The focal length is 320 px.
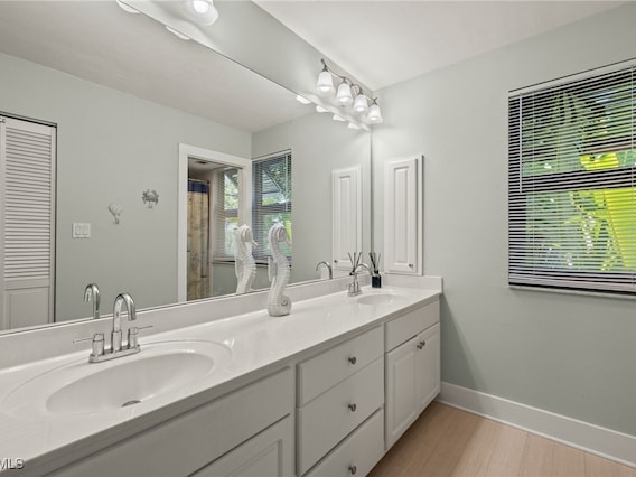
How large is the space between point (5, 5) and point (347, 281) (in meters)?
2.16

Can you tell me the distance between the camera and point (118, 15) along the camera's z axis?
1.19m

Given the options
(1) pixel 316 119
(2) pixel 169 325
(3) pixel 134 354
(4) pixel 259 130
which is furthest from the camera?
(1) pixel 316 119

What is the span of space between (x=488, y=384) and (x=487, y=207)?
3.83 ft

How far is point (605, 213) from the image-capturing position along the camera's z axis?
180cm

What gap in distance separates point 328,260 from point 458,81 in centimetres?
154

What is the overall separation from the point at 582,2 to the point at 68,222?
265 centimetres

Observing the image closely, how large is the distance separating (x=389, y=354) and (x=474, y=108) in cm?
172

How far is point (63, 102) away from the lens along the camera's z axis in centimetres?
104

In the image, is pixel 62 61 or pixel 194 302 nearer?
pixel 62 61

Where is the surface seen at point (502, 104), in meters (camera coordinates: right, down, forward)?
(1.18, -0.86, 2.11)

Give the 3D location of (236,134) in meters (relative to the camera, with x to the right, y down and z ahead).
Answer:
(-0.42, -0.53, 1.62)

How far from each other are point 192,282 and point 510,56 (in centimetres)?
236

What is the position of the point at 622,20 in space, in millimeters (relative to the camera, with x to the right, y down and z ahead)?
(1609, -1157, 1764)

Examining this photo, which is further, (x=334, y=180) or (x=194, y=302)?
(x=334, y=180)

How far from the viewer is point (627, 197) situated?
1743mm

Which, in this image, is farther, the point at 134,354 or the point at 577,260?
the point at 577,260

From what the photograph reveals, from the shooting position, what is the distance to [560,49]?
193cm

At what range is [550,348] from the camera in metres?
1.95

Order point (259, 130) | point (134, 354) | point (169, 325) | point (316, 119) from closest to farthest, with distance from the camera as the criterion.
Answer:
point (134, 354) < point (169, 325) < point (259, 130) < point (316, 119)

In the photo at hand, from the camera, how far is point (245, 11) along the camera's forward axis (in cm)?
168

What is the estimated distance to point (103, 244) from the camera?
1152 millimetres

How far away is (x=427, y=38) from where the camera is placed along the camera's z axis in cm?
202
